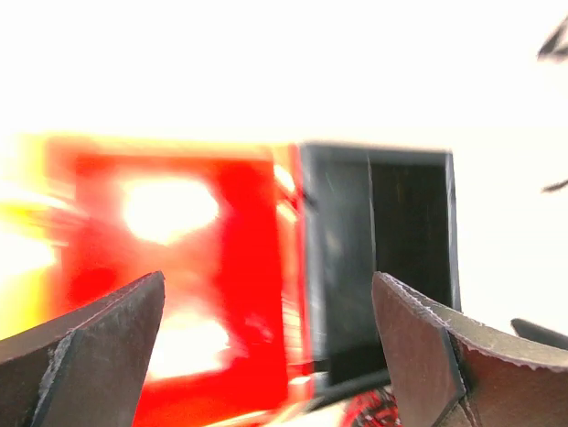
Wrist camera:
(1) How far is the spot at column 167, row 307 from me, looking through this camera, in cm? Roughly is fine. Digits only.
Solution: 24
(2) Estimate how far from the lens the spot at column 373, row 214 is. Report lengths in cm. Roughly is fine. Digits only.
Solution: 31
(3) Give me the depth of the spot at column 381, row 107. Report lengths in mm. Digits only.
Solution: 316
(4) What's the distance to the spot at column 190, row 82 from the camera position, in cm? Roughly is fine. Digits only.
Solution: 25
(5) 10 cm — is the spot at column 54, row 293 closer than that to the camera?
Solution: No.
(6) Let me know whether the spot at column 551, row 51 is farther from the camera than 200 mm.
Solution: Yes.
